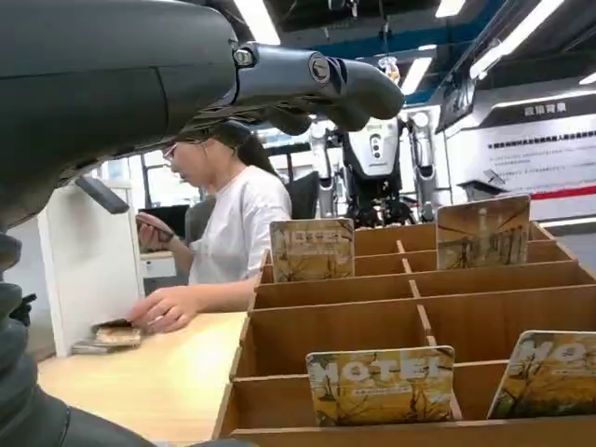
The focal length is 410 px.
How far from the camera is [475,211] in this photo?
22.2 cm

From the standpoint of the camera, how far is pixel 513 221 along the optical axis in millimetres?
223

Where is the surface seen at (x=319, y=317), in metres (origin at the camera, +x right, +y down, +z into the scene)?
(0.012, 0.051, 0.219)

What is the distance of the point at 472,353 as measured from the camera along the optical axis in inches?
8.33

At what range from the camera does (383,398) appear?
0.15 m

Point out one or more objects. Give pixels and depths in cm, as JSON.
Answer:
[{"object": "box", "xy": [333, 334], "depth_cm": 21.9}]

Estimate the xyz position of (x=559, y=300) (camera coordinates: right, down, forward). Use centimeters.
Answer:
(13.1, 3.9, 20.5)

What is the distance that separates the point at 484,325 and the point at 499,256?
4.5 cm

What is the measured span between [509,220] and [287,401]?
0.15 m

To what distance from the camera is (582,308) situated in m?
0.20

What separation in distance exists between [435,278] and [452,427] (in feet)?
0.33

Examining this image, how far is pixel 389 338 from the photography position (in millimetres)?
215

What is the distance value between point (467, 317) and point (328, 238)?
0.283ft

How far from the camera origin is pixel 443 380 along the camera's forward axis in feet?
0.46

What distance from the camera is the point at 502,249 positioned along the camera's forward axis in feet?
0.76
